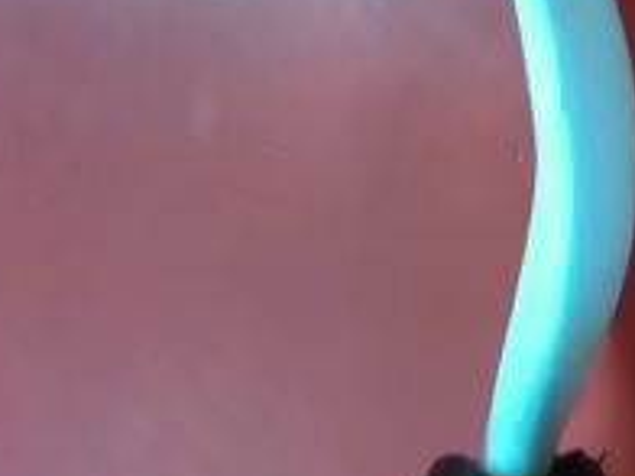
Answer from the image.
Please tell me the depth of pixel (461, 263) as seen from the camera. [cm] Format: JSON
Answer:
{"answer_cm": 11.4}
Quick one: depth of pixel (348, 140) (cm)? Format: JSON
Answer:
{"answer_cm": 11.6}
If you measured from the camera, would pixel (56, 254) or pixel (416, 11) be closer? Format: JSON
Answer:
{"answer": "pixel (416, 11)"}
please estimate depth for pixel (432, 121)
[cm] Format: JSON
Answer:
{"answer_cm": 11.1}
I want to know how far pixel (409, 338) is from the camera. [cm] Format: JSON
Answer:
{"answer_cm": 11.9}
